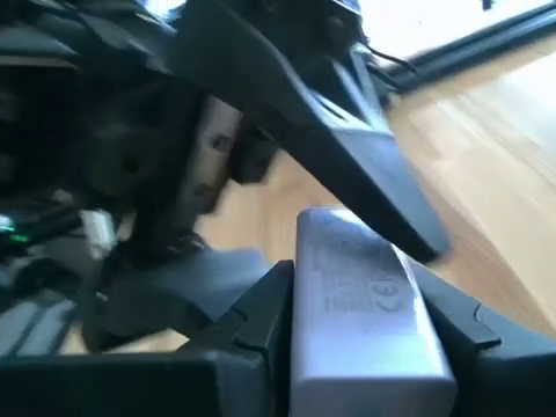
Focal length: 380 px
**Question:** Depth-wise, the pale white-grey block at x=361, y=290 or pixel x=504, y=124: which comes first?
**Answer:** pale white-grey block at x=361, y=290

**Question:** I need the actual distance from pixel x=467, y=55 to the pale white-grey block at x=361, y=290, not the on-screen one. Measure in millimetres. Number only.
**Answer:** 526

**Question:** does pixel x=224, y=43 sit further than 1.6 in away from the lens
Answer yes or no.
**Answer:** yes

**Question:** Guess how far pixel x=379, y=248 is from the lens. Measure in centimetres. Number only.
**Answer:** 9.0

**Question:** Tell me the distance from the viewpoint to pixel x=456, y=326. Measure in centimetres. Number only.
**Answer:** 6.4

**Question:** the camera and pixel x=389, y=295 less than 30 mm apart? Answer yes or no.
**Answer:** no

